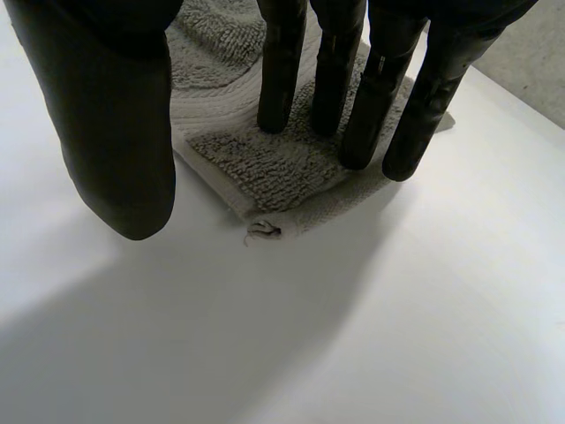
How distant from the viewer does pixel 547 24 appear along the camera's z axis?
0.513 m

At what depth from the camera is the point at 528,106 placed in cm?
54.8

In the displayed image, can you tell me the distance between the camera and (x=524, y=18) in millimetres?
525

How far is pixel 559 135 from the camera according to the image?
500 millimetres

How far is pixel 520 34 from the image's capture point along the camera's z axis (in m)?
0.535

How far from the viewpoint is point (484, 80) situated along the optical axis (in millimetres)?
549
